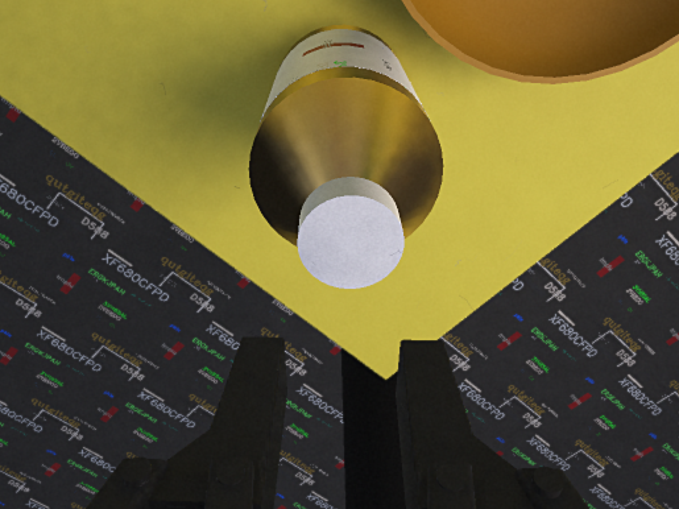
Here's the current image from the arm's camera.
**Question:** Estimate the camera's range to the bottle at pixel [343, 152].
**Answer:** 6.8 inches

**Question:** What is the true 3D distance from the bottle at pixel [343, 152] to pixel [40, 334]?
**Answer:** 53.6 inches

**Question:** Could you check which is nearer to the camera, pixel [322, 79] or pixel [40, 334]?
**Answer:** pixel [322, 79]

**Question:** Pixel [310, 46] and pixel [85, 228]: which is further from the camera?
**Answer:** pixel [85, 228]

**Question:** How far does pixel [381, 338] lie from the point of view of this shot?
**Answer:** 15.3 inches

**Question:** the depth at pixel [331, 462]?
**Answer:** 61.2 inches

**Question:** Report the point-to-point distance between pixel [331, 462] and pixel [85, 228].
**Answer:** 34.6 inches

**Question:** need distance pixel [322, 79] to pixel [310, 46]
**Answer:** 2.8 inches

